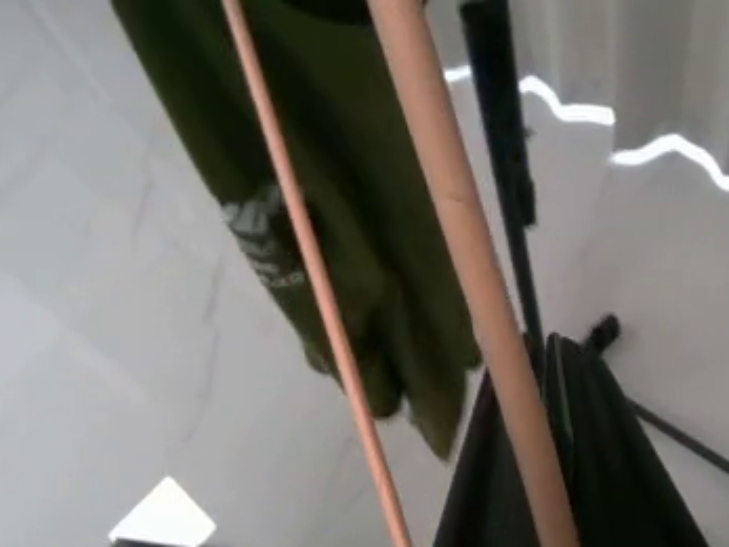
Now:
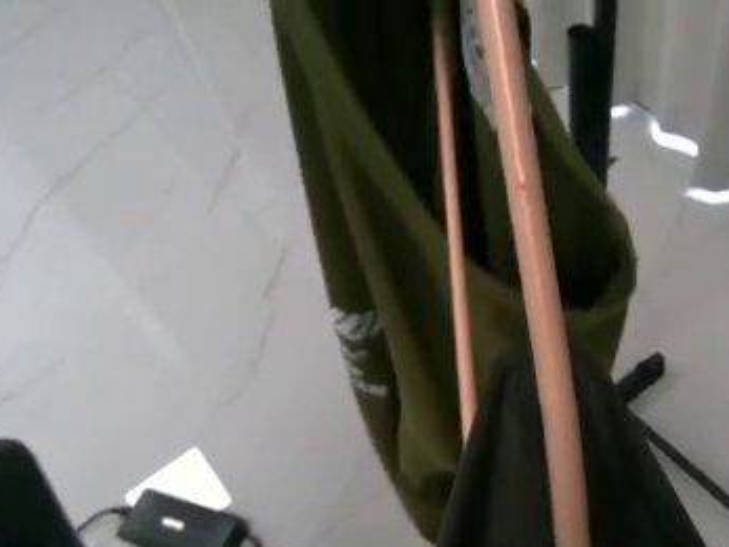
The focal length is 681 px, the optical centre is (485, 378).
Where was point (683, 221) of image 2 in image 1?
[611, 185]
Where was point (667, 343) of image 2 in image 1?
[616, 303]
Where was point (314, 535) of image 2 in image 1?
out of view
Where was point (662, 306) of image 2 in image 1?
[607, 265]
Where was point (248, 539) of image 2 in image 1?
out of view
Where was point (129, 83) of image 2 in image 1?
[25, 120]
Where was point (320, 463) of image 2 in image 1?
[291, 481]
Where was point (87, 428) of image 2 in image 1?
[44, 486]
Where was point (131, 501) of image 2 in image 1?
out of view
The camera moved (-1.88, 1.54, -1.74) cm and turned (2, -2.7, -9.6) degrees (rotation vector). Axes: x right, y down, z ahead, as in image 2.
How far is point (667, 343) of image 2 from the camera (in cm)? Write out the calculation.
Match in image 1: (616, 303)
Lens distortion: small
Corrected for the turn = (616, 303) rotated by (-2, 2.7, 9.6) degrees = (658, 352)
Shift in x = 658 - 667 = -9 px, too small to triangulate
Estimated depth ≈ 133.8 cm
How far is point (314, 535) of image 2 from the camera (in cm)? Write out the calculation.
Match in image 1: out of view, so can't triangulate
Estimated depth ≈ 119.7 cm
